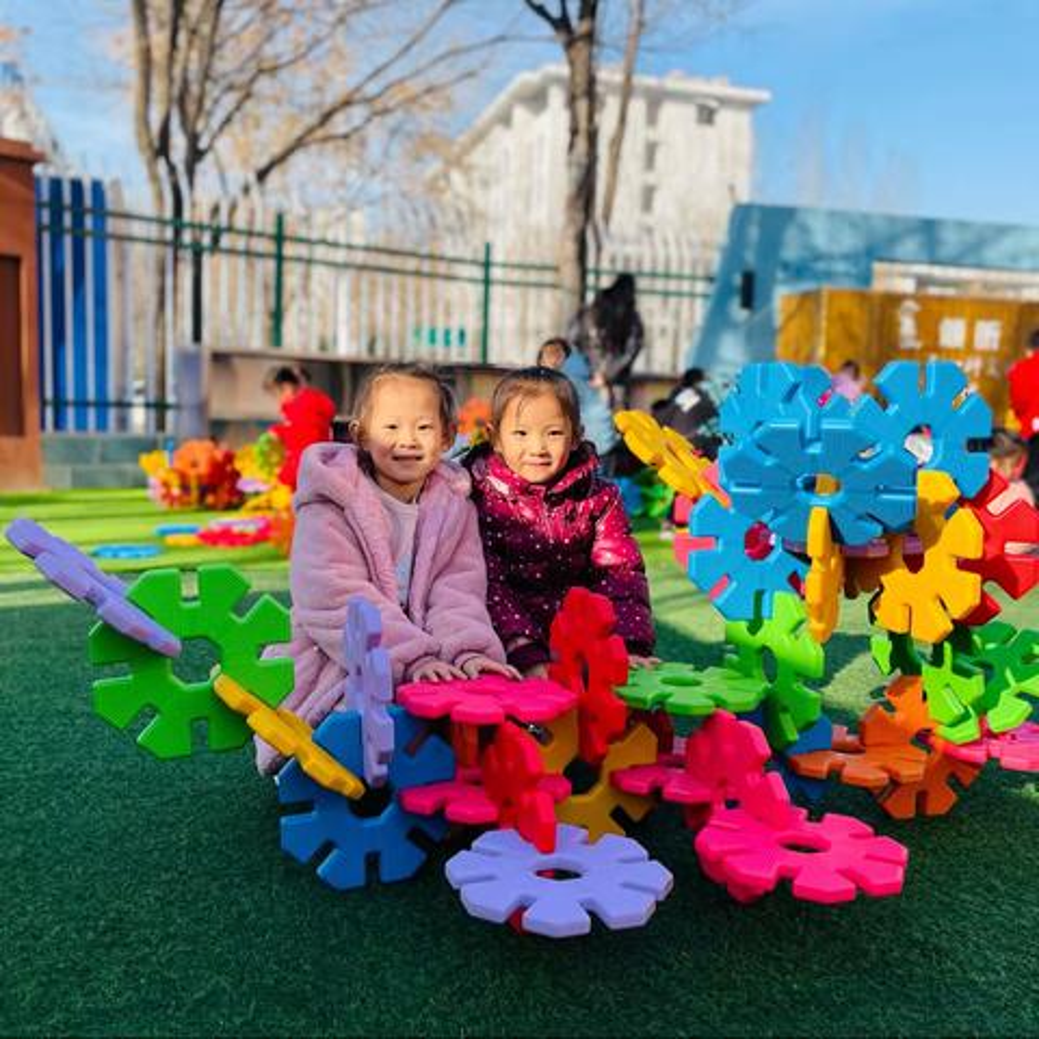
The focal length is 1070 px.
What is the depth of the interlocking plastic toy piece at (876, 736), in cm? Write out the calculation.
Edge pixels: (797, 773), (920, 681)
Real size ≈ 35.2 cm
Size in the image = √((920 − 797)² + (773 − 681)²) = 154 px
Distance = focal length × real size ÷ size in the image = 1070 × 35.2 ÷ 154 = 244.6 cm
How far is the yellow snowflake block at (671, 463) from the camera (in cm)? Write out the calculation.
Edge pixels: (623, 409), (726, 506)
Real size ≈ 39.3 cm
Size in the image = √((726 − 623)² + (506 − 409)²) = 141 px
Distance = focal length × real size ÷ size in the image = 1070 × 39.3 ÷ 141 = 298.2 cm
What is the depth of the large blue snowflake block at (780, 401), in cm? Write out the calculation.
Edge pixels: (719, 409), (830, 375)
Real size ≈ 27.0 cm
Size in the image = √((830 − 719)² + (409 − 375)²) = 116 px
Distance = focal length × real size ÷ size in the image = 1070 × 27.0 ÷ 116 = 249.1 cm
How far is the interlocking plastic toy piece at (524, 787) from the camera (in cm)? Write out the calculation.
Edge pixels: (497, 727), (550, 853)
Real size ≈ 24.9 cm
Size in the image = √((550 − 497)² + (853 − 727)²) = 137 px
Distance = focal length × real size ÷ size in the image = 1070 × 24.9 ÷ 137 = 194.5 cm
